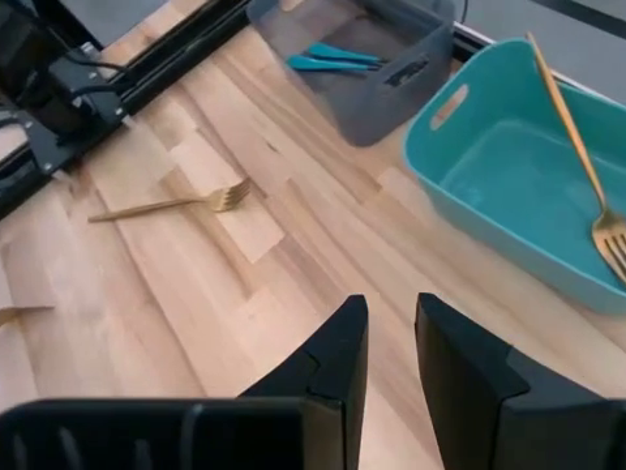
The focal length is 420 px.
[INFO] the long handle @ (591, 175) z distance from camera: 31.4cm
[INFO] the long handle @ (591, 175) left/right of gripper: Right
